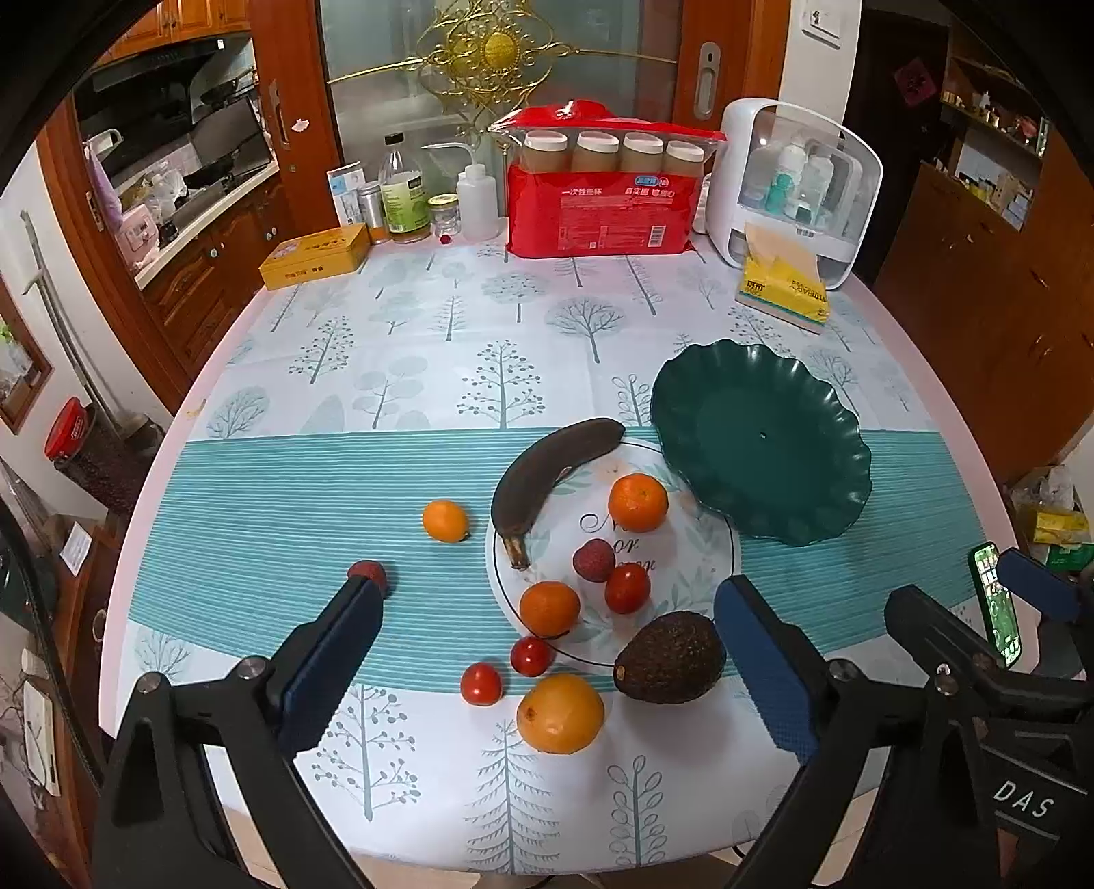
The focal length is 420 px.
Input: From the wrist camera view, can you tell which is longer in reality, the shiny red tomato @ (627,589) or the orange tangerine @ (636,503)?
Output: orange tangerine
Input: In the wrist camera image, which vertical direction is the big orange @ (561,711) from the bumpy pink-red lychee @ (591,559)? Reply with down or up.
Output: down
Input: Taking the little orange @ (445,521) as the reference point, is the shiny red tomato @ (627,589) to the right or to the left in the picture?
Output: right
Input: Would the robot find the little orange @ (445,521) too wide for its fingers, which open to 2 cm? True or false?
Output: True
